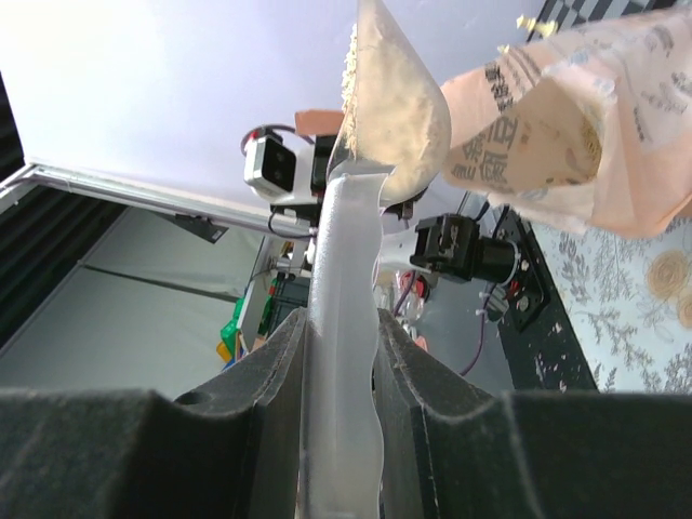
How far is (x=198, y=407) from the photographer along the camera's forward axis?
0.069 meters

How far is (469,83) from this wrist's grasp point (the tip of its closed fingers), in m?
0.208

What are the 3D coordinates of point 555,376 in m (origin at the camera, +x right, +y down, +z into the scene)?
(0.227, 0.123, 0.459)

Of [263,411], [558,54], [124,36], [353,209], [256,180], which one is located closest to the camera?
[263,411]

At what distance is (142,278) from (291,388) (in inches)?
141.33

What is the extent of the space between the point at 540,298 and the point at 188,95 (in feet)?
2.340

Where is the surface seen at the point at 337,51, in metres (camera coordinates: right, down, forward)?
(-0.015, -0.372, 0.739)

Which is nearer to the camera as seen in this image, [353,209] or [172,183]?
[353,209]

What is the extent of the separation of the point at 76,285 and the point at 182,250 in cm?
81.7

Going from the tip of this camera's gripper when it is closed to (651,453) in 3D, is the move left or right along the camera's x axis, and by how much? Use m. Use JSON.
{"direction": "right", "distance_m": 0.024}

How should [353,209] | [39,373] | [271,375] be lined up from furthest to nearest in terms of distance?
[39,373], [353,209], [271,375]

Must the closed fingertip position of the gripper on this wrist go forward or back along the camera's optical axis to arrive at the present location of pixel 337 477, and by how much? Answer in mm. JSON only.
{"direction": "back", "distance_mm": 31}

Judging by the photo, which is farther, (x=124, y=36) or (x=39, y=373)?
(x=39, y=373)

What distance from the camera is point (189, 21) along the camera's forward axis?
0.722 meters

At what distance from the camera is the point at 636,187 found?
220 mm

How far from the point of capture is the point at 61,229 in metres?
3.136

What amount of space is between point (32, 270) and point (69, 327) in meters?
0.482

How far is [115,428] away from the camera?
3.3cm

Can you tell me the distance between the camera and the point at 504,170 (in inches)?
13.64

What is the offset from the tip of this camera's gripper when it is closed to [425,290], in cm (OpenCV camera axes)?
(18.6, 4.2, 84.3)

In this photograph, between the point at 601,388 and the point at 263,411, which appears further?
the point at 601,388

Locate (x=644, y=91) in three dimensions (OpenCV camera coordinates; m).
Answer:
(0.166, -0.096, 0.234)

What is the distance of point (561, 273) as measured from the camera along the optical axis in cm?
48.6

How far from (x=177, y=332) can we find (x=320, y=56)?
2709 mm

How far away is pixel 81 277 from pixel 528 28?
11.419 feet

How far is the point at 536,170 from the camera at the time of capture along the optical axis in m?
0.354

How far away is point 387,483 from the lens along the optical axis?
9.4 centimetres
